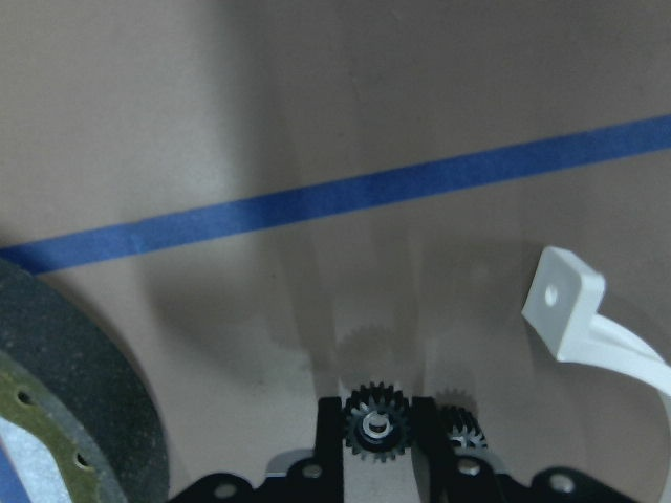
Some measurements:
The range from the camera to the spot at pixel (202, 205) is 14cm.
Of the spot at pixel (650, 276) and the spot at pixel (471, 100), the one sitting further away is the spot at pixel (650, 276).
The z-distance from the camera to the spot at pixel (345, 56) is 13cm.
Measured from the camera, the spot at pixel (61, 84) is 13cm away.
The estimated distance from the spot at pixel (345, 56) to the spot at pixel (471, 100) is 4cm.
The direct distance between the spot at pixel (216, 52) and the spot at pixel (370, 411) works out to 11cm.
